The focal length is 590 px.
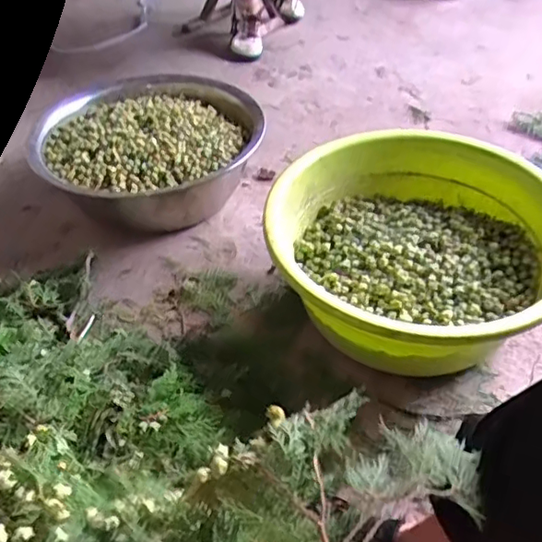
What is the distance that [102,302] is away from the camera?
101.9 cm

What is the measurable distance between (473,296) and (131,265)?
578 mm

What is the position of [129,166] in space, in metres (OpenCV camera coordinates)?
(-0.253, -0.187, 1.052)

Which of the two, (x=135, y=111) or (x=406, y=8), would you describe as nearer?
(x=135, y=111)

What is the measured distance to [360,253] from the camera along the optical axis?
0.924 metres

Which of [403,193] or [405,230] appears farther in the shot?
[403,193]

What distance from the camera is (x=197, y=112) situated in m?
1.185

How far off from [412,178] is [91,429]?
0.657m

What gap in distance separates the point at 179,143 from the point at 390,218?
41.6 cm

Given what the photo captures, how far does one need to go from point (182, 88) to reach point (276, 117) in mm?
251

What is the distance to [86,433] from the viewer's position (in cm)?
74.2

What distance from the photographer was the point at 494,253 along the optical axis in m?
0.914

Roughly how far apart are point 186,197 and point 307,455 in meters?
0.709

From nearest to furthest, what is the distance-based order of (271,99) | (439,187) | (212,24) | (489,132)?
1. (439,187)
2. (489,132)
3. (271,99)
4. (212,24)

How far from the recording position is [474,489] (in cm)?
47.0

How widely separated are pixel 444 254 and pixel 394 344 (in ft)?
0.768

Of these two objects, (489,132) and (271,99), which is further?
(271,99)

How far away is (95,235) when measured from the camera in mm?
1127

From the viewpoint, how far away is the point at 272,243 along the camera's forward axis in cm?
82.2

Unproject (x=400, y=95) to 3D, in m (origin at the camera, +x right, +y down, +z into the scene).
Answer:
(0.319, -0.432, 1.454)

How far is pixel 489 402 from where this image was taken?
849mm

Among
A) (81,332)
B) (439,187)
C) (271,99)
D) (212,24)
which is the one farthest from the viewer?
(212,24)

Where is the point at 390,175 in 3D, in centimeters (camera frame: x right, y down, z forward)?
(20.8, -16.7, 103.2)
